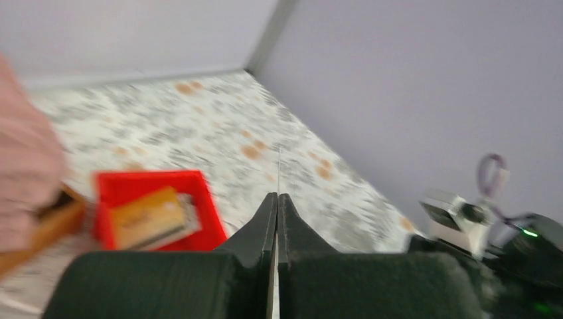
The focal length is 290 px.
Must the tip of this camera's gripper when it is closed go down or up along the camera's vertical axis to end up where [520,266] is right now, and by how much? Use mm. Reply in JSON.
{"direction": "down", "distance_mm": 96}

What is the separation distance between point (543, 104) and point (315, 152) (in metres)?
0.459

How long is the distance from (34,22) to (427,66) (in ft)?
2.285

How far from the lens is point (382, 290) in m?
0.031

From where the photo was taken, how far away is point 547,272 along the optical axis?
0.965 feet

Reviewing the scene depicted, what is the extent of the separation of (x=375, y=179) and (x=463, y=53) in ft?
1.110

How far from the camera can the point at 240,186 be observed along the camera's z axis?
0.493 metres

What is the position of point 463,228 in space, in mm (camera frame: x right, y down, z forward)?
(192, 70, 300)

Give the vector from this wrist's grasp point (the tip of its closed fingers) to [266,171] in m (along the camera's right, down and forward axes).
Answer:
(-0.030, -0.002, 0.407)

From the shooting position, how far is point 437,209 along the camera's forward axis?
31.1 centimetres

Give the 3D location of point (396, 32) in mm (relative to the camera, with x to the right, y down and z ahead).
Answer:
(256, -293, 637)

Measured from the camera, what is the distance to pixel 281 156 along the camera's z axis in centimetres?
61.5

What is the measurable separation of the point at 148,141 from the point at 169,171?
0.488 ft

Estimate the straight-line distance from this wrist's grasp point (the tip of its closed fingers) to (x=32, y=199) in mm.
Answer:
230

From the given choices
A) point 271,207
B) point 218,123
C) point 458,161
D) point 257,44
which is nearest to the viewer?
point 271,207

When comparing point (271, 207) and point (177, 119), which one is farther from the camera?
point (177, 119)

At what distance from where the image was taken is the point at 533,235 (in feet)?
0.979

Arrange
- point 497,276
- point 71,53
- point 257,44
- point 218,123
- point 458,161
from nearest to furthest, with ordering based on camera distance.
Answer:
point 497,276 < point 71,53 < point 218,123 < point 458,161 < point 257,44

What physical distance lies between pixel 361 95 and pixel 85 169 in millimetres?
601

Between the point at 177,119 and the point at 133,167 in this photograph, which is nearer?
the point at 133,167

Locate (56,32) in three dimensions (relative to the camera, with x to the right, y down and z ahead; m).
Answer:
(-0.323, -0.185, 0.402)

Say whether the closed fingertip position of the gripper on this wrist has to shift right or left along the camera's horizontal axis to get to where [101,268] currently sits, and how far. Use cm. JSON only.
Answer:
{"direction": "left", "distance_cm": 1.8}

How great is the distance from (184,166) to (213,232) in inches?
6.89

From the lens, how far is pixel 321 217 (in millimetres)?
545

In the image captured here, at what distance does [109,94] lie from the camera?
0.487m

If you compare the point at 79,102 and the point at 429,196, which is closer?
the point at 429,196

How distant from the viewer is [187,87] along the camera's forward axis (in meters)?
0.616
